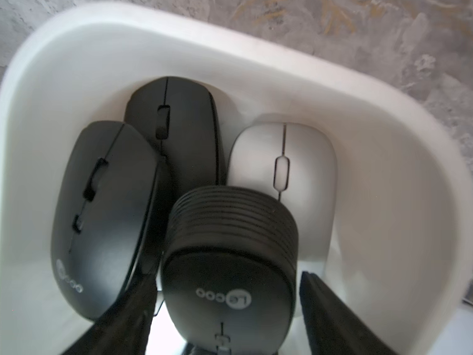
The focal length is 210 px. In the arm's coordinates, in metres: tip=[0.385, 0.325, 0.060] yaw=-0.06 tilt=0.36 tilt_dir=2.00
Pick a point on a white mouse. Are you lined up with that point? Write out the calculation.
White mouse: at (282, 159)
Where the gripper would land: (243, 235)
Gap right in the picture ≈ 0.022 m
Gap up in the picture ≈ 0.051 m
Picture right, in the arm's axes = (cos(yaw), sin(yaw)) = (cos(-0.06), sin(-0.06)) = (0.998, -0.060)
Picture up, in the arm's axes = (-sin(yaw), cos(yaw)) = (0.060, 0.998)
Move = gap right * picture right + gap up * picture up = 0.022 * (0.998, -0.060) + 0.051 * (0.060, 0.998) = (0.025, 0.050) m
New position = tip + move = (0.385, 0.325) + (0.025, 0.050) = (0.410, 0.375) m
Length of the move = sqrt(0.025^2 + 0.050^2) = 0.056 m
Lined up (within 0.02 m)? 0.056 >= 0.02, so no
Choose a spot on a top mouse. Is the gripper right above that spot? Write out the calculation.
Top mouse: at (171, 114)
Where the gripper would land: (243, 235)
Gap right in the picture ≈ -0.033 m
Gap up in the picture ≈ 0.071 m
Picture right, in the arm's axes = (cos(yaw), sin(yaw)) = (cos(-0.06), sin(-0.06)) = (0.998, -0.060)
Picture up, in the arm's axes = (-sin(yaw), cos(yaw)) = (0.060, 0.998)
Move = gap right * picture right + gap up * picture up = -0.033 * (0.998, -0.060) + 0.071 * (0.060, 0.998) = (-0.029, 0.073) m
New position = tip + move = (0.385, 0.325) + (-0.029, 0.073) = (0.356, 0.398) m
Length of the move = sqrt((-0.029)^2 + 0.073^2) = 0.079 m
Lined up (within 0.02 m)? 0.079 >= 0.02, so no
